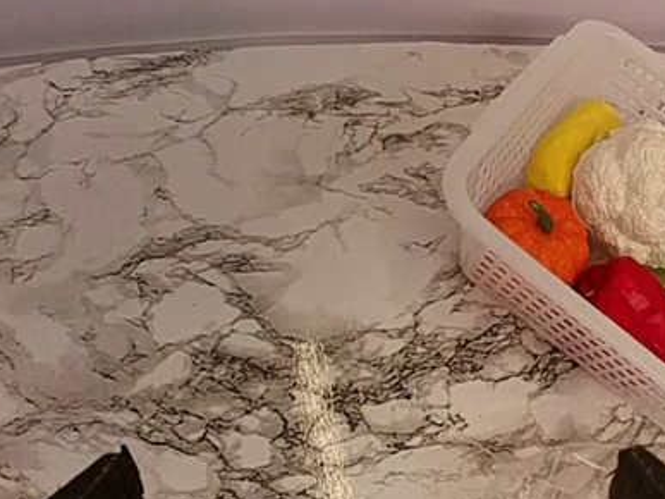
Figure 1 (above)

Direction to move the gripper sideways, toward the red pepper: right.
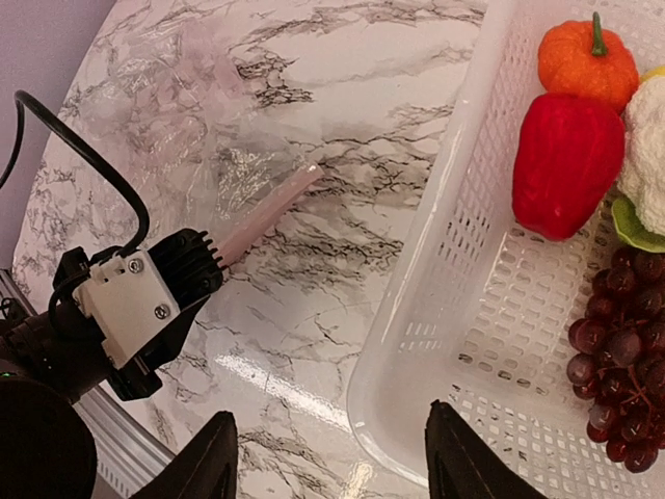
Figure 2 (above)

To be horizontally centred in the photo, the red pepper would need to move left.
